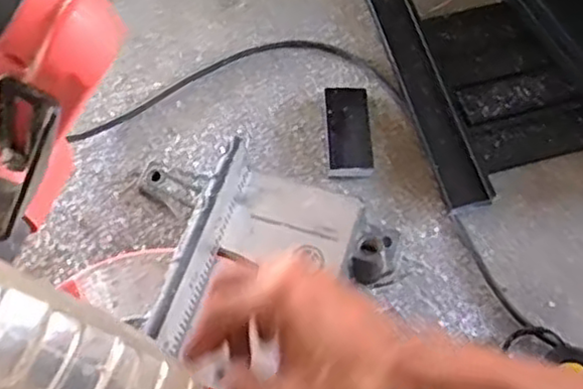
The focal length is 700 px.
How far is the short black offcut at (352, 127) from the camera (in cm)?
70.4
